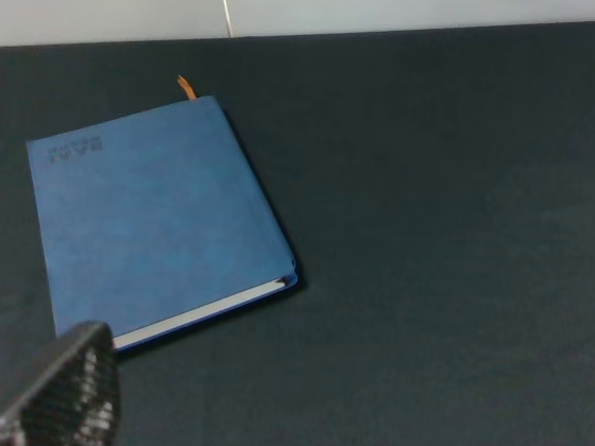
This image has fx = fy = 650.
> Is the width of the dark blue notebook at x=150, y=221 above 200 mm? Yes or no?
No
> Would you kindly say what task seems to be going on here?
The task isn't clear from this photo alone, though a gripper may be about to handle the item lying on the surface.
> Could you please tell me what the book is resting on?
The book is resting on a dark, flat surface.
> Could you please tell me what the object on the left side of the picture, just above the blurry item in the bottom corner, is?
It is a closed blue notebook or book.
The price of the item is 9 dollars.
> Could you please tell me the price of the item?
The price of the item is 9 dollars.
